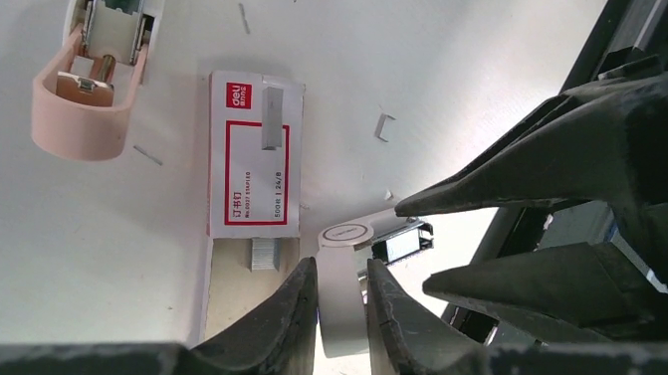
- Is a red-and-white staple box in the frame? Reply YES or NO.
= YES
